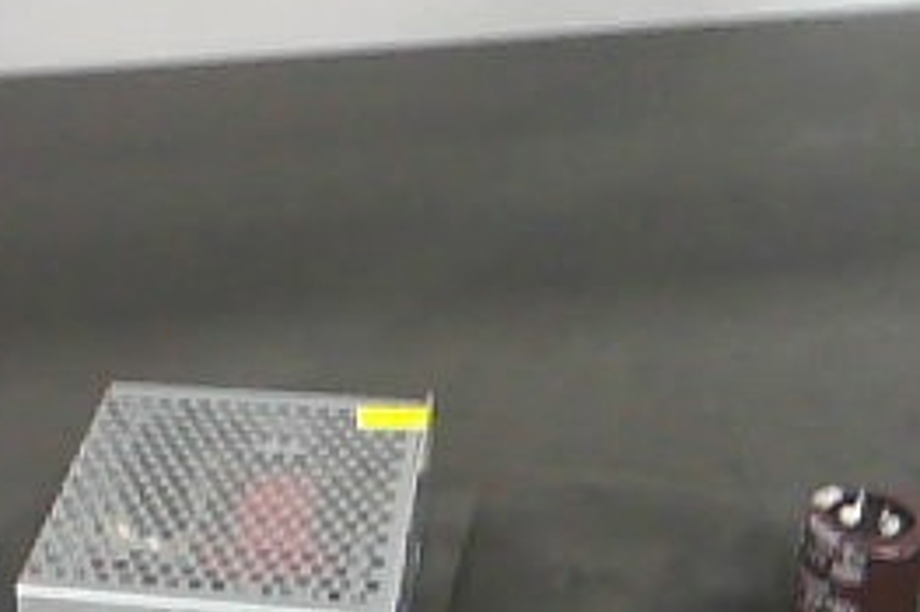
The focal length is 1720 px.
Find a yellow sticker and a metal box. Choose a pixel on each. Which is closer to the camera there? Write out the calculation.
Yellow sticker: at (379, 417), depth ≈ 50.5 cm
Metal box: at (218, 575), depth ≈ 44.2 cm
Compare the depths: 44.2 < 50.5
Answer: metal box
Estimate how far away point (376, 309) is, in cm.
64.5
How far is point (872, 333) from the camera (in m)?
0.61
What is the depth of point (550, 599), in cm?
49.3
